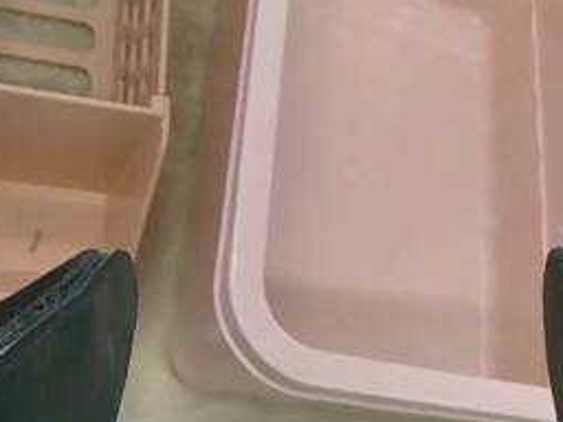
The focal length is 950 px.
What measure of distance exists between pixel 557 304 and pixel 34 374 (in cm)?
7.1

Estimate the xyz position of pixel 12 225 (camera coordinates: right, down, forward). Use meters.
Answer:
(-0.112, 0.005, 0.414)

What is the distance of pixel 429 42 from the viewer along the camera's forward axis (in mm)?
534

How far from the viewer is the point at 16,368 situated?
0.11 meters

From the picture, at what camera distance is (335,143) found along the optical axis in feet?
1.60

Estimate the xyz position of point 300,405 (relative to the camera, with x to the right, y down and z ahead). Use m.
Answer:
(0.010, 0.087, 0.440)

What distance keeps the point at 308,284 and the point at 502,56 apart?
0.620 feet

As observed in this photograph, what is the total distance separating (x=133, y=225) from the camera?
1.258 ft

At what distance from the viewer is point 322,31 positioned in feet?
1.67

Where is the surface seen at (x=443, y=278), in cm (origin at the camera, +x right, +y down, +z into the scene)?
(8.4, 3.4, 48.6)

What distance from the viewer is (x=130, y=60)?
41.7cm

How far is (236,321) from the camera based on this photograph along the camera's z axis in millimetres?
285

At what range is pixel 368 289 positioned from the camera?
0.47 metres

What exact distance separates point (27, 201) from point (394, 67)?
21.1 centimetres

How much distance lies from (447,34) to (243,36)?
0.808 feet

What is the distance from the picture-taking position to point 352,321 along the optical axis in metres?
0.46

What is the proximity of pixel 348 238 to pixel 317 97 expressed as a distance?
0.08 m
